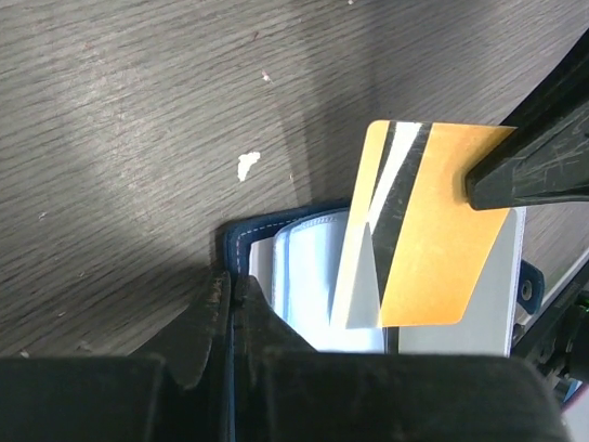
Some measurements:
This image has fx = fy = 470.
How far away does pixel column 488, row 31 sit from the point where this was shot?
A. 23 cm B. 44 cm C. 86 cm
A.

Estimate the camera's range to pixel column 292, row 101.
A. 8 cm B. 4 cm C. 29 cm D. 15 cm
D.

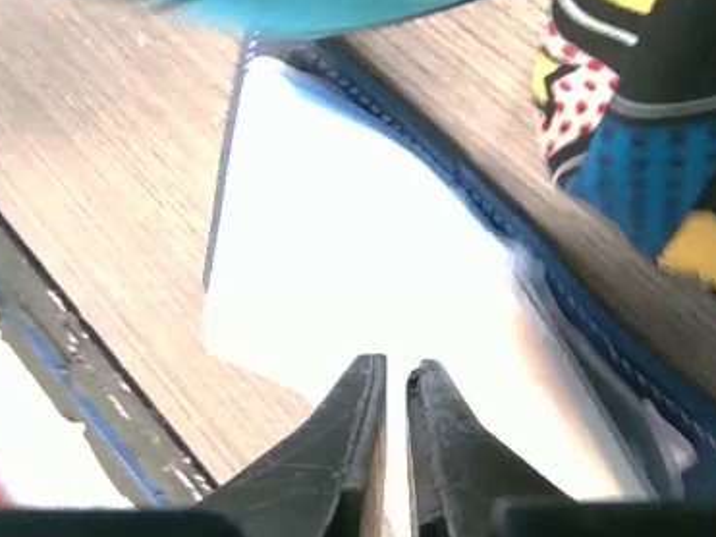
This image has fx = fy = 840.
How far away does pixel column 45, row 381 sit from the point where this was shot?
A. 13 cm B. 25 cm C. 7 cm D. 46 cm
D.

Estimate the camera's range to pixel column 452, row 468.
A. 5 cm B. 9 cm C. 1 cm D. 2 cm
B.

